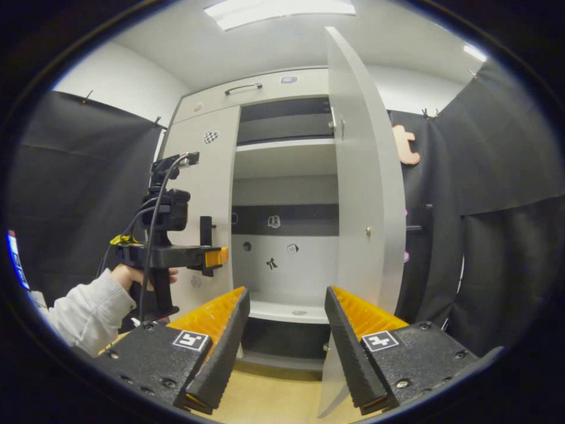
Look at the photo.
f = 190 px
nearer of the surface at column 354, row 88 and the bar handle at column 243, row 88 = The surface at column 354, row 88
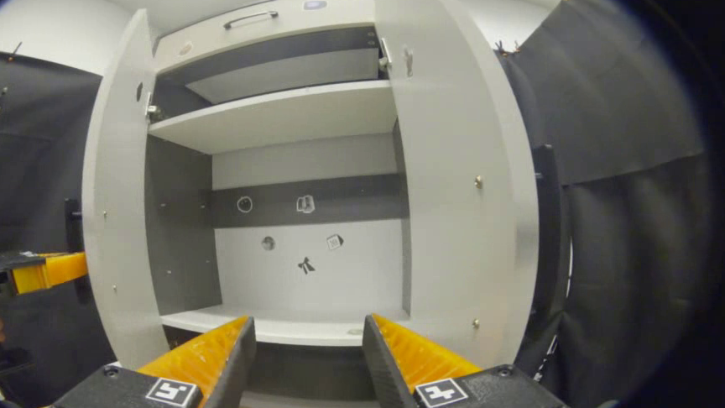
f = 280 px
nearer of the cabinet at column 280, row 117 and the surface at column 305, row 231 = The cabinet at column 280, row 117
